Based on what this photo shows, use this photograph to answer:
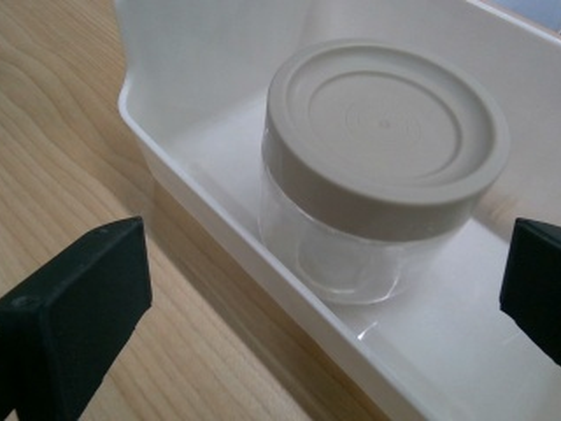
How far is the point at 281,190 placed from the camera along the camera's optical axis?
0.404 feet

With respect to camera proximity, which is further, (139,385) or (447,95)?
(139,385)

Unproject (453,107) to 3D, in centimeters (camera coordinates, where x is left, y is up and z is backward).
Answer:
(-6.0, 3.5, -12.9)

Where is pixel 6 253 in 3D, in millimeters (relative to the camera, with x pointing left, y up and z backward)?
(130, -20, -183)

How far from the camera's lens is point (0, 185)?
205mm

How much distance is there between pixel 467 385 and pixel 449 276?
0.05 meters

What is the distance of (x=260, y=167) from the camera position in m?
0.22

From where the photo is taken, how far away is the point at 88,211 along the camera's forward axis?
0.20m

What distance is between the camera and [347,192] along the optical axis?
102mm

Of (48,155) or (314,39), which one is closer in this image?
(48,155)

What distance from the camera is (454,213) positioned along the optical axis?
10.7cm

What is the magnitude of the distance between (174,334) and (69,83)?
191 mm

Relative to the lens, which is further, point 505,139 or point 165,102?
point 165,102

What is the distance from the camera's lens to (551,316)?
0.253 feet

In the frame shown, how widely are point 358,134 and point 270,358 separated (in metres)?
0.10

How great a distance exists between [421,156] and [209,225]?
3.78 inches

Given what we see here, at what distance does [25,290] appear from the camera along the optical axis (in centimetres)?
6.2
